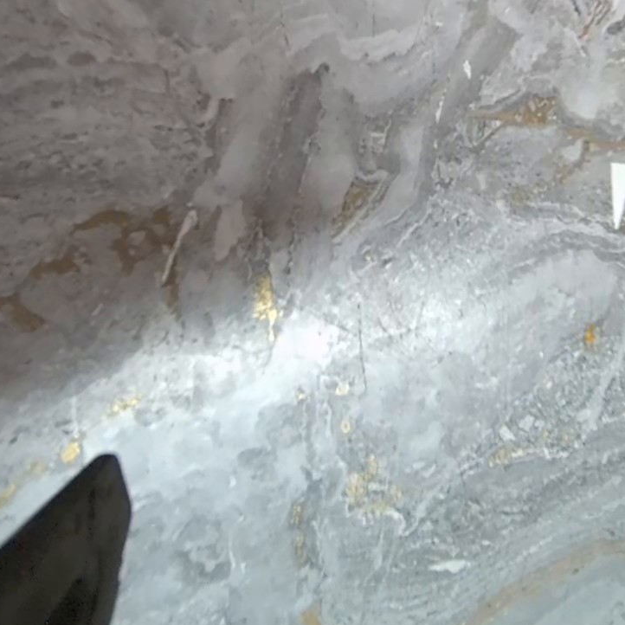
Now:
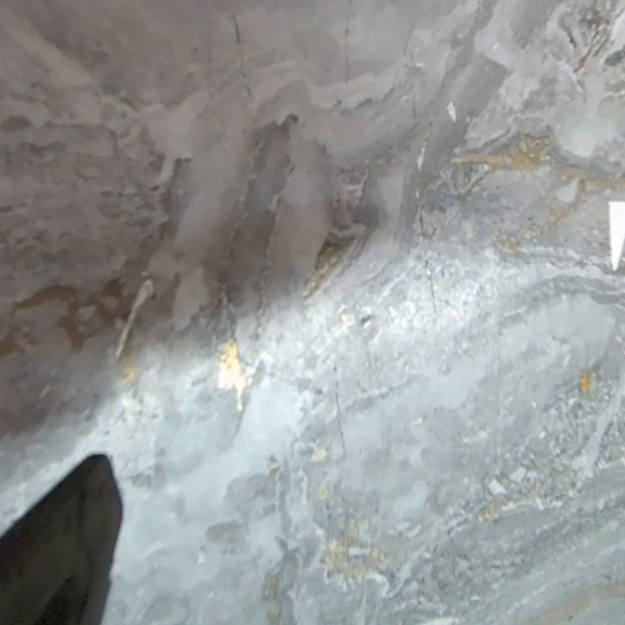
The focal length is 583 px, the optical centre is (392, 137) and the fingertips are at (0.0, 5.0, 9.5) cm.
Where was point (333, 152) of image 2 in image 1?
[360, 101]
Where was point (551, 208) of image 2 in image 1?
[558, 165]
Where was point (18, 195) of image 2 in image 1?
[81, 124]
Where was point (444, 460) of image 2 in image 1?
[458, 403]
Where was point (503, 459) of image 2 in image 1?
[513, 406]
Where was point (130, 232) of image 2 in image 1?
[178, 164]
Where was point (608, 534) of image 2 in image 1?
[612, 489]
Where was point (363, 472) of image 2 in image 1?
[382, 409]
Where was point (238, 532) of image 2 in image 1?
[267, 459]
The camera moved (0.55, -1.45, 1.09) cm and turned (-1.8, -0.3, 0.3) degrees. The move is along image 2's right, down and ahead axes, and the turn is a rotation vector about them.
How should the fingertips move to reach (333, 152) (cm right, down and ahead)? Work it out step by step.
In image 1: (360, 101)
Lens distortion: small
With the camera's turn undone = (360, 101) rotated by (1.8, 0.3, -0.3) degrees = (363, 83)
Shift in y = 83 - 152 = -69 px
Pixels from centre = 83 - 137 = -54 px
Depth = (focal length * move down - pixels from centre * move ahead) / shift = (583 * (-1.45) - (-54) * 1.09) / (-69) = (-845.35 - (-58.86)) / (-69) = -786.49 / (-69) = 11.4 cm
Right of the camera = (x - centre x) * depth / focal length = (333 - 392) * 11.4 / 583 = -1.2 cm
Down from the camera = (y - centre y) * depth / focal length = (152 - 137) * 11.4 / 583 = 0.3 cm
Offset = (right, down, depth) - fingertips = (-1.2, 0.3, 11.4) - (0.0, 5.0, 9.5) = (-1.2, -4.7, 1.9) cm
Between the fingers? no
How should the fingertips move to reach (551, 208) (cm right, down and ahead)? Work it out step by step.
In image 1: (558, 165)
Lens distortion: small
With the camera's turn undone = (558, 165) rotated by (1.8, 0.3, -0.3) degrees = (561, 146)
Shift in y = 146 - 208 = -62 px
Pixels from centre = 146 - 137 = 9 px
Depth = (focal length * move down - pixels from centre * move ahead) / shift = (583 * (-1.45) - 9 * 1.09) / (-62) = (-845.35 - 9.81) / (-62) = -855.16 / (-62) = 13.8 cm
Right of the camera = (x - centre x) * depth / focal length = (551 - 392) * 13.8 / 583 = 3.8 cm
Down from the camera = (y - centre y) * depth / focal length = (208 - 137) * 13.8 / 583 = 1.7 cm
Offset = (right, down, depth) - fingertips = (3.8, 1.7, 13.8) - (0.0, 5.0, 9.5) = (3.8, -3.3, 4.3) cm
Between the fingers? no
